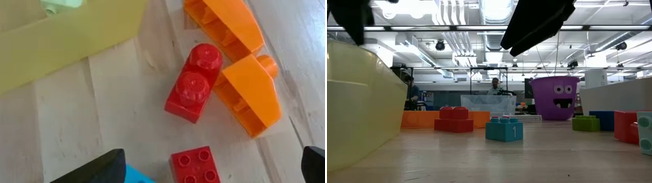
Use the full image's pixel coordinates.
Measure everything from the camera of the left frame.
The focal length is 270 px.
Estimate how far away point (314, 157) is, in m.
0.098
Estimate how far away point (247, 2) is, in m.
0.314
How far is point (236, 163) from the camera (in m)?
0.237
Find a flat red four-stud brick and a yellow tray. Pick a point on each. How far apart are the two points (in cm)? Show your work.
Flat red four-stud brick: pixel (196, 169), depth ~ 20.7 cm
Yellow tray: pixel (30, 49), depth ~ 19.2 cm
Difference in the image plane ~ 14.9 cm
Depth difference = 20.7 - 19.2 = 1.5 cm
Total distance = sqrt(difference in the image plane**2 + depth difference**2) = sqrt(14.9**2 + 1.5**2) = 15.0 cm
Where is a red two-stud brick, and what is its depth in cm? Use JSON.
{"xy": [192, 83], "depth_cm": 21.5}
